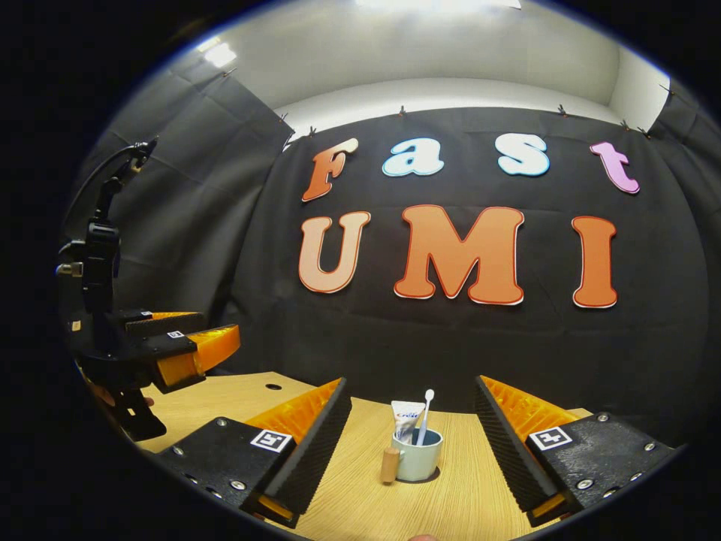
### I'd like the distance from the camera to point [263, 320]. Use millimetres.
It's 905 mm away.

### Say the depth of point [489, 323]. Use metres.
Estimated at 0.546 m.

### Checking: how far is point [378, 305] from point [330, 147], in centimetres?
I get 88.8 cm.

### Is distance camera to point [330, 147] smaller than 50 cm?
no

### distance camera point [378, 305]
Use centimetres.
Approximately 70.9 cm.

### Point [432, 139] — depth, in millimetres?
About 783 mm.

